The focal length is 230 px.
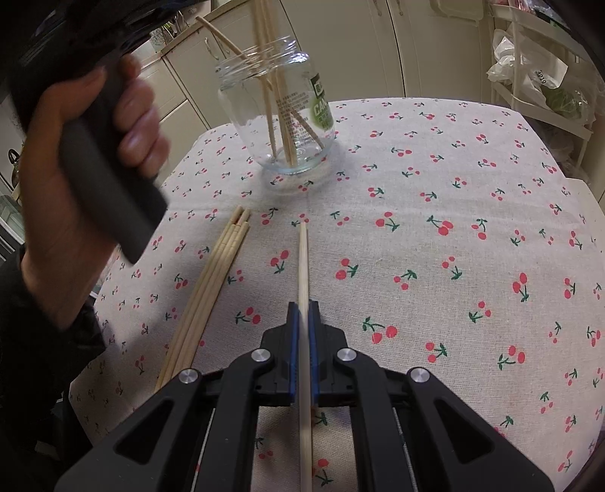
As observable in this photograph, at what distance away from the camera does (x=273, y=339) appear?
88 millimetres

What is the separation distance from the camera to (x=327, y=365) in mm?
73

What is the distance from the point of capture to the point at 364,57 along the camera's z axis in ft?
1.99

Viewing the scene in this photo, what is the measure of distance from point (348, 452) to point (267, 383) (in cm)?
6.6

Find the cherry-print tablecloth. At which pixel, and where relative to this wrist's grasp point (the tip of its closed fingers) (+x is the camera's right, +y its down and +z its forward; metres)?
[435, 265], offset (0.075, -0.030, -0.010)

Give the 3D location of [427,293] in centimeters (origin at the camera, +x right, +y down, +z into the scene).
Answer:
(6.7, 2.2, 11.3)

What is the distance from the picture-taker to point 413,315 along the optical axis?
0.361 ft

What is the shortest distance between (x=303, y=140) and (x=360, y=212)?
3.02 inches

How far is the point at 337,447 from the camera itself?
8.4cm

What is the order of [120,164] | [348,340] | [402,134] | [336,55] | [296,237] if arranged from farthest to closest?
1. [336,55]
2. [402,134]
3. [296,237]
4. [348,340]
5. [120,164]

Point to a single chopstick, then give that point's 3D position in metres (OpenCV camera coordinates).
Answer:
(303, 265), at (0.000, 0.007, 0.147)

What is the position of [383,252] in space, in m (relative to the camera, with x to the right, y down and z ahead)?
(0.048, -0.001, 0.136)

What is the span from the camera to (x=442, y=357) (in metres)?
0.09

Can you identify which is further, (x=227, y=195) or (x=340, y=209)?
(x=227, y=195)

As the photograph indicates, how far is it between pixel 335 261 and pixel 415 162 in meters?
0.11

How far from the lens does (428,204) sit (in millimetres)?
143

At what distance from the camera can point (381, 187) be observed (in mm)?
164

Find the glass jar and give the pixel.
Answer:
[282, 114]

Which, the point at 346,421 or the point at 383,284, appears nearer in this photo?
the point at 346,421

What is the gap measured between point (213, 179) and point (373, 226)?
194 mm
